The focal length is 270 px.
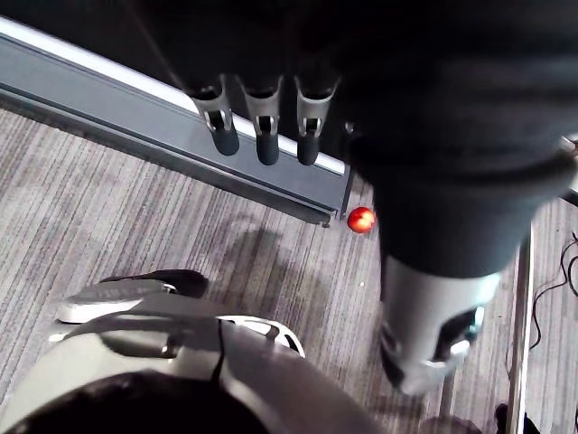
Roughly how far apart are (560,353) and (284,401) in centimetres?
104.7

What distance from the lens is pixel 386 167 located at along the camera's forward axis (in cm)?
6.5

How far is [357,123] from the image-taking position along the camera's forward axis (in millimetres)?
65

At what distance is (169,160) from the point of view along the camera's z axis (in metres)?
0.50

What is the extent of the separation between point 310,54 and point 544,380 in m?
1.05

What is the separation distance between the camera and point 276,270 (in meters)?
0.60

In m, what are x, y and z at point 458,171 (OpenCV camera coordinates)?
(0.033, -0.011, 0.056)

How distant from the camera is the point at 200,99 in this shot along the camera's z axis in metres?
0.12

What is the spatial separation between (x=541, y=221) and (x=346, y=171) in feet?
2.31

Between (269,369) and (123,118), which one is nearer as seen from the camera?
(269,369)

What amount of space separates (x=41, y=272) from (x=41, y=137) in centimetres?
25.3

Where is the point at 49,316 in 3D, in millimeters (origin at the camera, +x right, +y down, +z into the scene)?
(-435, 161, 477)

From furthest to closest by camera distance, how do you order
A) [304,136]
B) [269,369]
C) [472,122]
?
[304,136] → [269,369] → [472,122]

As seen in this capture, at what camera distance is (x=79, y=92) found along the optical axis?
0.41 m

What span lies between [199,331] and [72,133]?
1.992ft

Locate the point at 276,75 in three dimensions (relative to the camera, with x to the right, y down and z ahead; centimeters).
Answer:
(-0.6, -4.5, 8.3)

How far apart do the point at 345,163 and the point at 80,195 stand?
506 mm

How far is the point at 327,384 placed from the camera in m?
0.12

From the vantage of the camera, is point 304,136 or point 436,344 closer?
point 436,344

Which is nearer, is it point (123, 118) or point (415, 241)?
point (415, 241)

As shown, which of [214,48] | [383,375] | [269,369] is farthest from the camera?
[383,375]

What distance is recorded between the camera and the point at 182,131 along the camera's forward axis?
449 millimetres

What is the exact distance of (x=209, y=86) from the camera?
0.11 m
